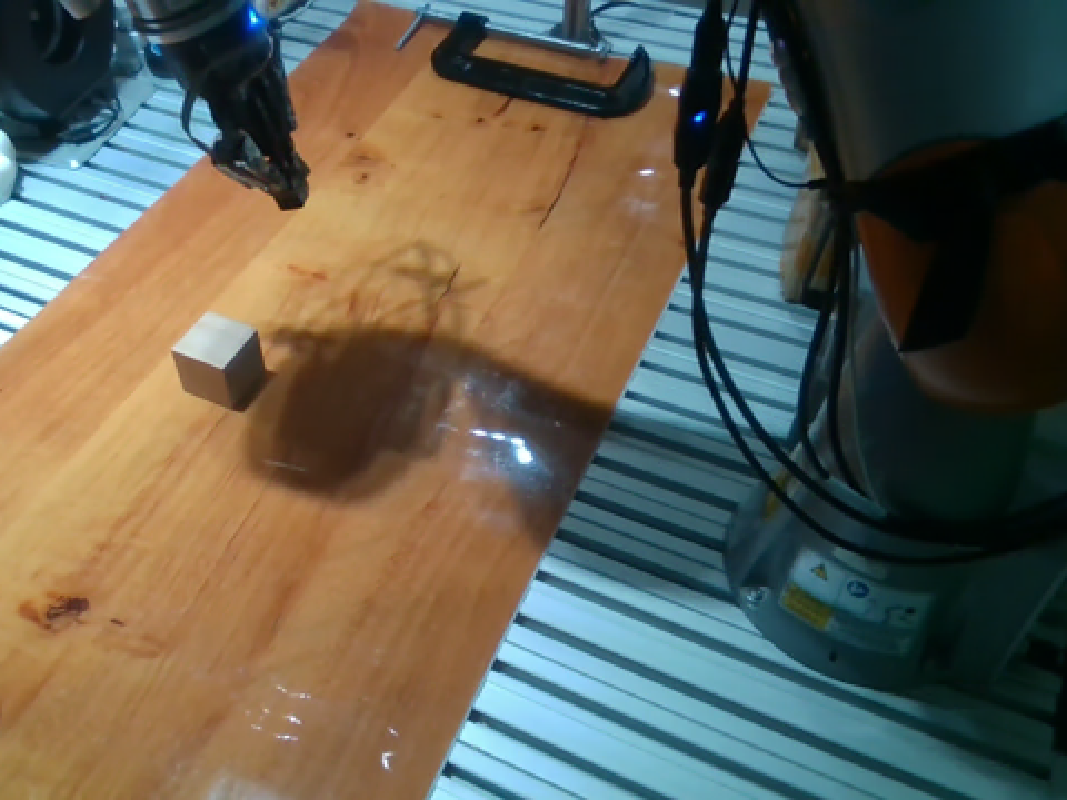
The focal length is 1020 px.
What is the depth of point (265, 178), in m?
0.79
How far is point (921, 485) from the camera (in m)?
0.65
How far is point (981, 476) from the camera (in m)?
0.65
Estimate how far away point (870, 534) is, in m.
0.68
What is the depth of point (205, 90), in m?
0.74
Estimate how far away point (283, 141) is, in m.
0.82
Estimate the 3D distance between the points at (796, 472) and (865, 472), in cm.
5.5
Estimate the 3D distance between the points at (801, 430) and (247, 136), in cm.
45.9
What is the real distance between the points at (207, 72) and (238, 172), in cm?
7.8
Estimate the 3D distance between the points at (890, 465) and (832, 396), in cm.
6.1
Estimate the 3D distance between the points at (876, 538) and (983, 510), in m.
0.07
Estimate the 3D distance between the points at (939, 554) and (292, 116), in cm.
57.8
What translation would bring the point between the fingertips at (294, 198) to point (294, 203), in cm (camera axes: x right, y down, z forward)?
0.2, 0.7, -1.7
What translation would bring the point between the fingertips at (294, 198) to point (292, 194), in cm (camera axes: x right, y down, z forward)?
0.1, 0.0, -2.0
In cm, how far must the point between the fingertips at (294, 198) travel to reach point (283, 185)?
3.3
